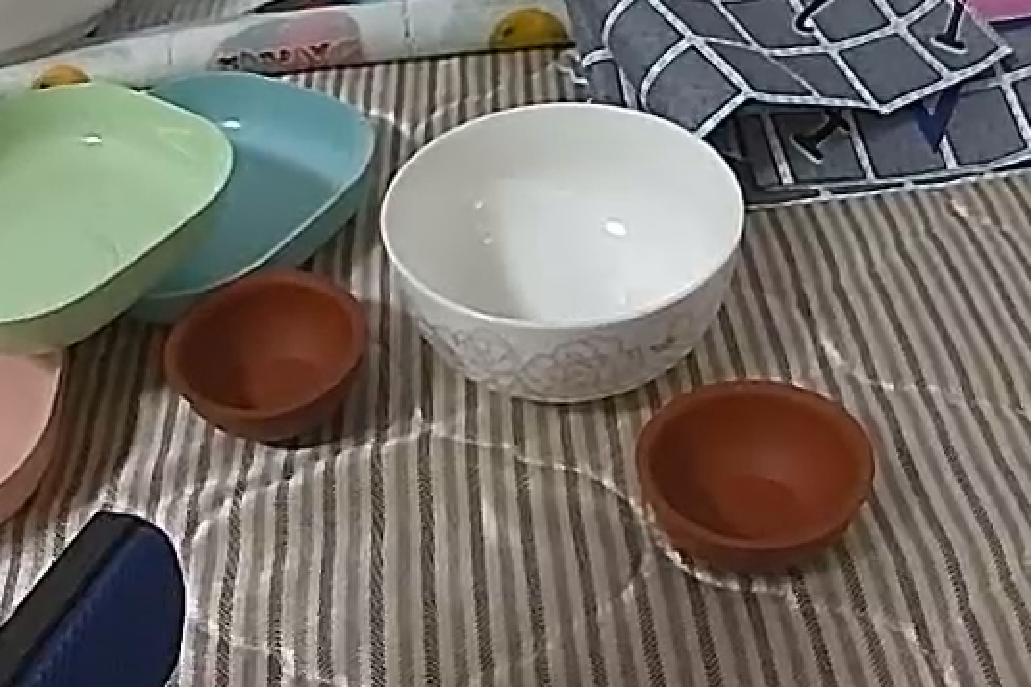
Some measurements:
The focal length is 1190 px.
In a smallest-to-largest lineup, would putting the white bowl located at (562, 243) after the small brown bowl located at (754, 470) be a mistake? No
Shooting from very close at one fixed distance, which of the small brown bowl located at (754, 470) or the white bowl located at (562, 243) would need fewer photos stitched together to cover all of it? The small brown bowl
